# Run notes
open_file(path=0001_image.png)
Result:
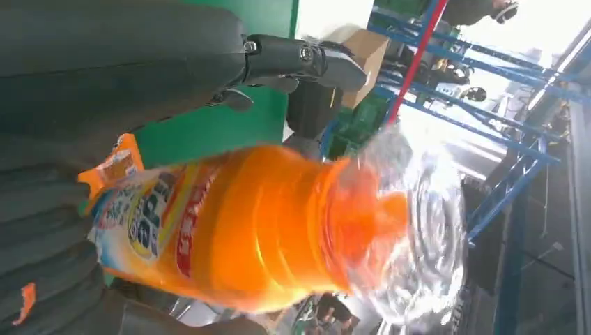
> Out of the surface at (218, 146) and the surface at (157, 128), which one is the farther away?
surface at (218, 146)
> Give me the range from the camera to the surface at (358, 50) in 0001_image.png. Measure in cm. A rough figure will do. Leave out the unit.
103
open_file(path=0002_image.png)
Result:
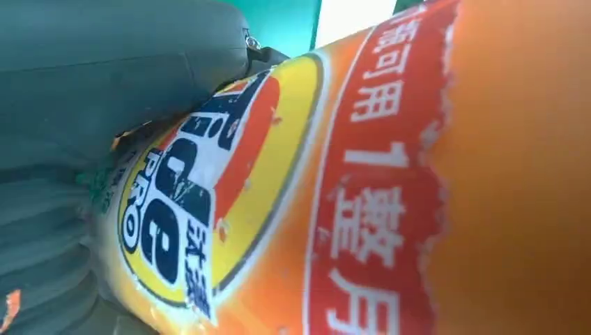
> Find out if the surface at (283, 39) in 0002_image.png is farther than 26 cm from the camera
yes
